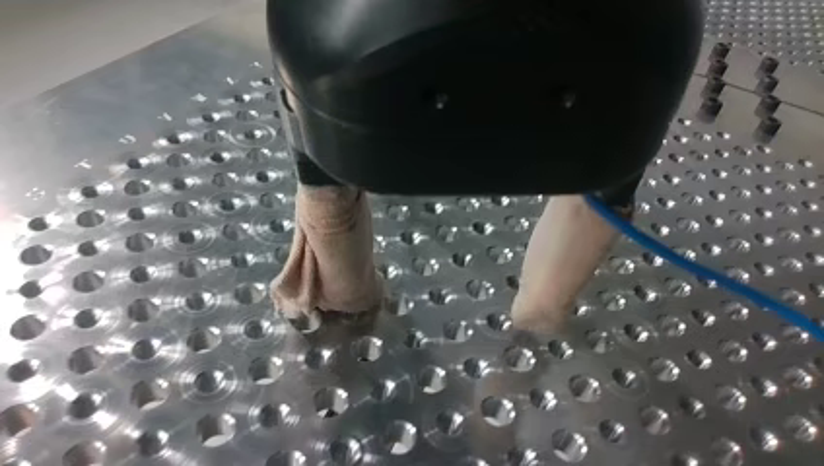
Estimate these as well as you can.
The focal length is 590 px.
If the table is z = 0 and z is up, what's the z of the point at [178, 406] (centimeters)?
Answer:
Its height is 0.0 cm.
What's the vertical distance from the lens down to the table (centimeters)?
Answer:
The camera is at 13.6 cm.
